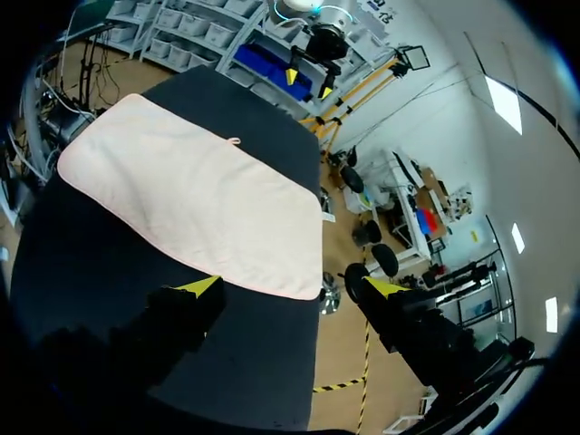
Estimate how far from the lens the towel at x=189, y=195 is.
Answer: Somewhere near 35.5cm.
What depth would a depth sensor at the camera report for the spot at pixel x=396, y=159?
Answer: Estimated at 194.8cm.
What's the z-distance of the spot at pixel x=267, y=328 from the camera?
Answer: About 32.6cm.
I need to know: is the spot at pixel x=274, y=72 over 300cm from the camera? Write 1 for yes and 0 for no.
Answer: 0
